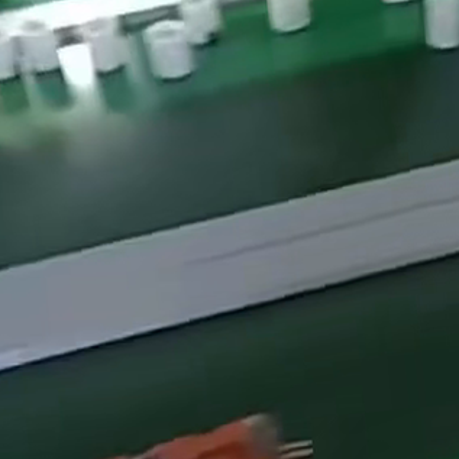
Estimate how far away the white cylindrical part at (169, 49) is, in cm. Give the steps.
Edges: (168, 19), (168, 80)
Real span ≈ 5.1 cm
Span in pixels = 80 - 19 = 61 px
Focal length ≈ 1070 px
Distance = focal length * real span / span in pixels = 1070 * 5.1 / 61 = 89.5 cm
